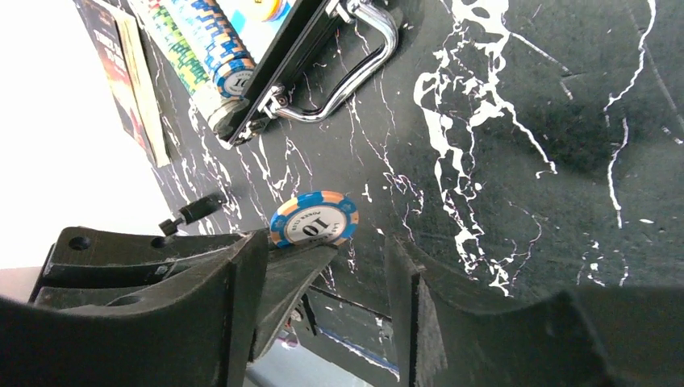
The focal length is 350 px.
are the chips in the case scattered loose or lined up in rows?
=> they're lined up in rows.
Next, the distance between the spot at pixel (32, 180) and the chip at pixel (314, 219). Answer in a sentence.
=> I get 0.614 m.
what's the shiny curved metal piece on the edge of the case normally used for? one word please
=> carrying
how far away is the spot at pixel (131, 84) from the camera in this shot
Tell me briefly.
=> Somewhere near 0.470 m.
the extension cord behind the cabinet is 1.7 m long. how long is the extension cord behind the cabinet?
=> the extension cord is 1.7 m long.
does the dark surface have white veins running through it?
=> yes, white veins run across the dark surface.
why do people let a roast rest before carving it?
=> resting helps the meat hold onto its juices when it's cut.
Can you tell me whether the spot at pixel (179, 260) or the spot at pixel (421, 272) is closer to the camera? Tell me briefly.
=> Closer: the spot at pixel (421, 272)
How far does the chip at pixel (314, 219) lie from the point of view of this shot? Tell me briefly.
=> Depth: 0.152 m.
